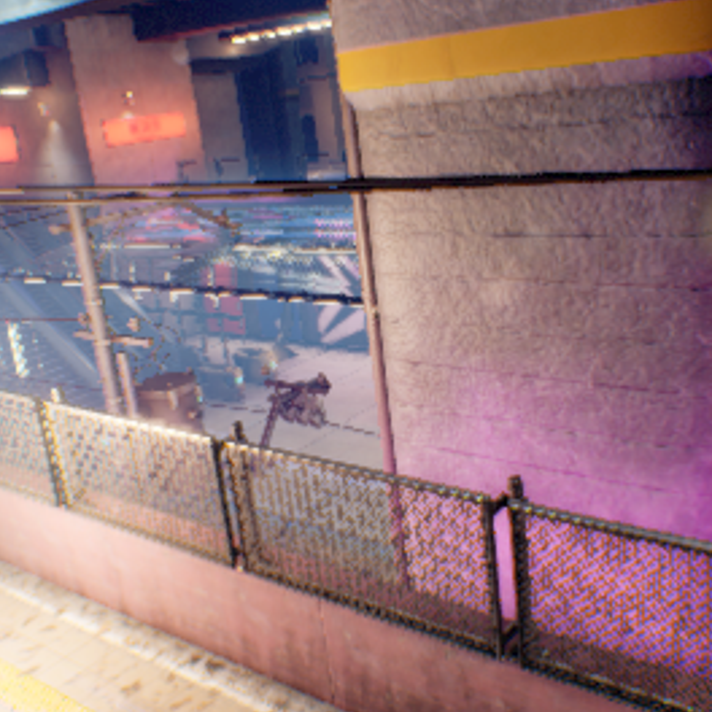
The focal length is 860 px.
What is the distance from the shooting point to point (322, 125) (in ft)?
198

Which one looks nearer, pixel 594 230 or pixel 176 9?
pixel 594 230

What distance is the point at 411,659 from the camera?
6346 millimetres

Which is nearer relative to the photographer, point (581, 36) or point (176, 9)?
point (581, 36)

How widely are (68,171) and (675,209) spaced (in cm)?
3688

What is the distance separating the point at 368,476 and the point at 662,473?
2.27m

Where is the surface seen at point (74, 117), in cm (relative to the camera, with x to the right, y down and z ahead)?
(-1217, -1038, 3726)

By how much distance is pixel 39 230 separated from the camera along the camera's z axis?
40.6m

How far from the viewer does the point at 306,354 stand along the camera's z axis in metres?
37.7

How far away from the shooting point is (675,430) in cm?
632

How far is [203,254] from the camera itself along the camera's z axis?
23.7m

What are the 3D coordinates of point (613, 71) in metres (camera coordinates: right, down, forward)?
(1.74, -1.93, 5.74)

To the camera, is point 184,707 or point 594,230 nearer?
point 594,230

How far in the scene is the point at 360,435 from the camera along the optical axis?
92.7 ft

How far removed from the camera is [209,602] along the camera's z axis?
7.75 m

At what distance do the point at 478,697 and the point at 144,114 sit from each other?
37.3 metres

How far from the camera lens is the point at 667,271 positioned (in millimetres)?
5983

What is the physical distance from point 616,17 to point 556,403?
2895 millimetres

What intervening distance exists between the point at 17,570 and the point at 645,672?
731 centimetres

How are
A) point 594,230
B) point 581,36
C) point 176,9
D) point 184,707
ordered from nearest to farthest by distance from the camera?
point 581,36 < point 594,230 < point 184,707 < point 176,9

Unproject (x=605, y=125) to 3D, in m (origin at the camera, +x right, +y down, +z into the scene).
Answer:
(1.74, -1.61, 5.92)

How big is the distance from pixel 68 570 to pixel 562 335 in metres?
5.79

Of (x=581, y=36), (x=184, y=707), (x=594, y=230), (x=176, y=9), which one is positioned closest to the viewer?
(x=581, y=36)
